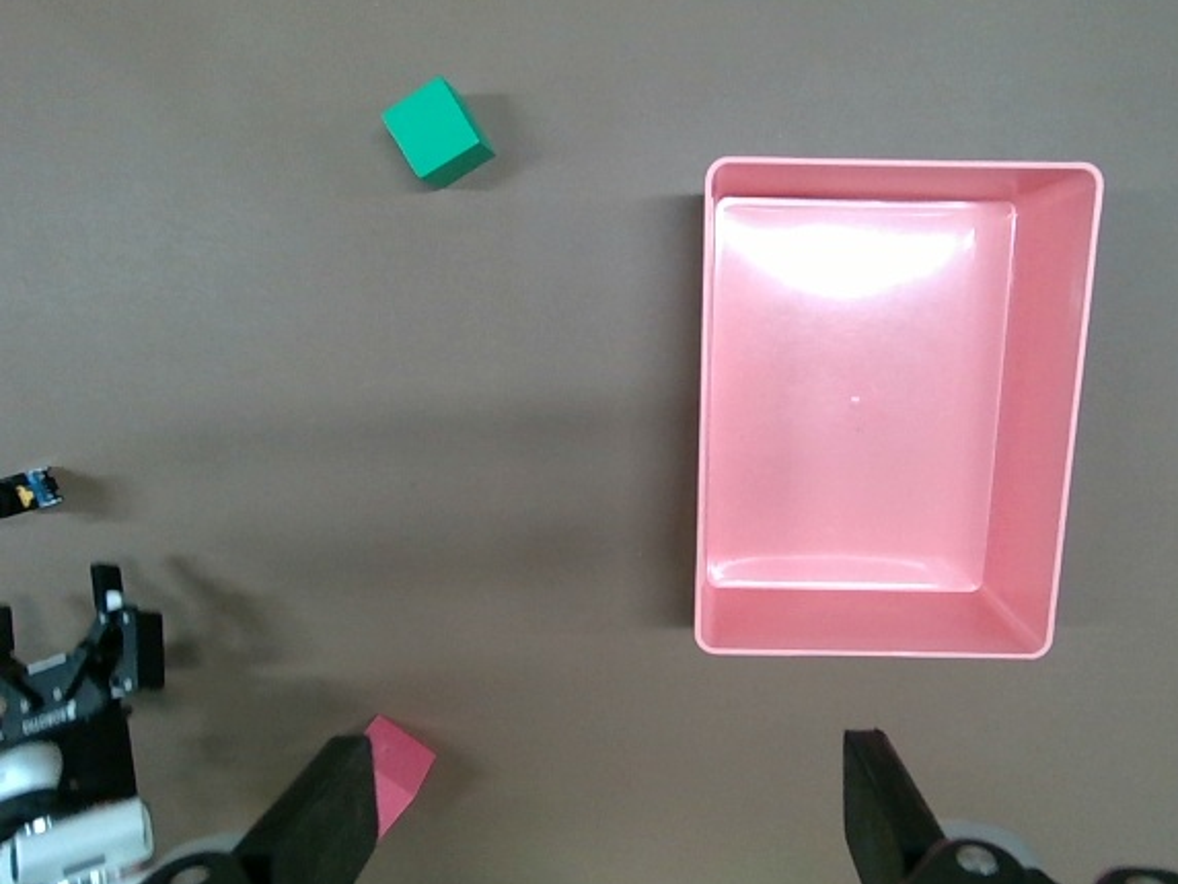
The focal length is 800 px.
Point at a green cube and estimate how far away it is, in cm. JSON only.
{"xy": [432, 126], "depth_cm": 52.4}
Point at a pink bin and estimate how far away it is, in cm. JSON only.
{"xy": [897, 305], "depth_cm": 58.5}
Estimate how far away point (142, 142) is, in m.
0.58
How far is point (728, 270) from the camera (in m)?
0.58
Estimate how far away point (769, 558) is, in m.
0.63
